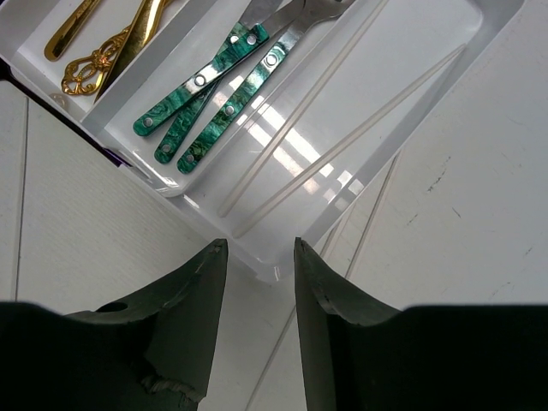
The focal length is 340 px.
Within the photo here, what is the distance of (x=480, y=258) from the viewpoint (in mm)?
285

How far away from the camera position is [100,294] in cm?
27.0

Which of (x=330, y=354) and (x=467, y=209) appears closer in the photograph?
(x=330, y=354)

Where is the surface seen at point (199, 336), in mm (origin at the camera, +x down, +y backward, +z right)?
(36, -96, -22)

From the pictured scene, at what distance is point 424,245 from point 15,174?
1.083 feet

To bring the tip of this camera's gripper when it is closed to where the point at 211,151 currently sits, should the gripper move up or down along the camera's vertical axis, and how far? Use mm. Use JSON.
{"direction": "up", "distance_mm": 61}

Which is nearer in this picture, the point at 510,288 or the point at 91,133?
the point at 91,133

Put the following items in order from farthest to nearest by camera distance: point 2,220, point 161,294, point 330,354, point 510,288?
point 510,288, point 2,220, point 161,294, point 330,354

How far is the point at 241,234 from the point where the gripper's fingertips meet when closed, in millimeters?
120

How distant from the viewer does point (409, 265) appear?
28.2 cm

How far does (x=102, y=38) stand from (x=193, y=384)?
25.1cm

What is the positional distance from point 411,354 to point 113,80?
270 millimetres

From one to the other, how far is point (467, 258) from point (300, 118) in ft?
0.609

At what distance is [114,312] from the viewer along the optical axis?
7.0 cm

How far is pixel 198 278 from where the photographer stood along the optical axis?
98mm

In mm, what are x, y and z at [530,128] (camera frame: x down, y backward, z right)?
(-67, -273, 211)

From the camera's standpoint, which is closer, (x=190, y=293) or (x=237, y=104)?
(x=190, y=293)

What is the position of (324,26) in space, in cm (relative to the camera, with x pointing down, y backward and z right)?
(-13.7, -24.7, 3.7)

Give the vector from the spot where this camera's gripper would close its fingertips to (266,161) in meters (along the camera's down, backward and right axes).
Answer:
(-0.055, -0.112, 0.000)

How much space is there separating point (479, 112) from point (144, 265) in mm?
298

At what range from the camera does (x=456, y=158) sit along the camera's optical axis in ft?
0.895

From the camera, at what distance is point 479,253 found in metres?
0.285

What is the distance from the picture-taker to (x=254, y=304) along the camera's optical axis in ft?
0.914

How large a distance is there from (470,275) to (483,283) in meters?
0.015

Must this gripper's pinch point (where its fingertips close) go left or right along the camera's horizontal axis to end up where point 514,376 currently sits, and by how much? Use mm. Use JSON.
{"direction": "right", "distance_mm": 28}

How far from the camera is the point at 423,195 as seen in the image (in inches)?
10.83

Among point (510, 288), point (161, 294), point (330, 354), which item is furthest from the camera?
point (510, 288)
